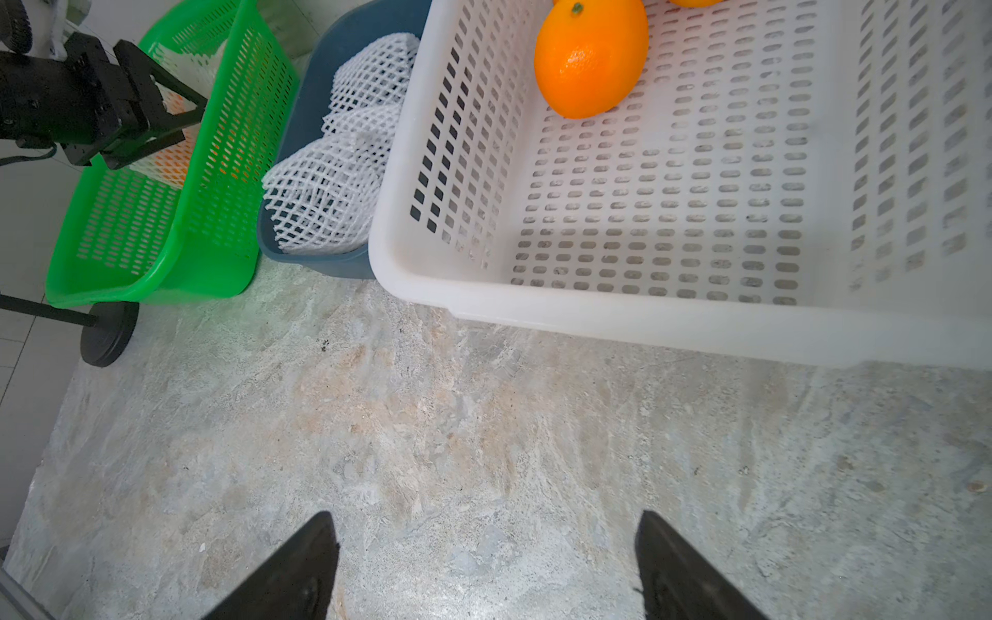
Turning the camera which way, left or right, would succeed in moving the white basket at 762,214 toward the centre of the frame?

right

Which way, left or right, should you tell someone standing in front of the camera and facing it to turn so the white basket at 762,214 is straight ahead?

left

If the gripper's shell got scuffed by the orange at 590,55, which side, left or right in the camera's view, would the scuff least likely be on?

left

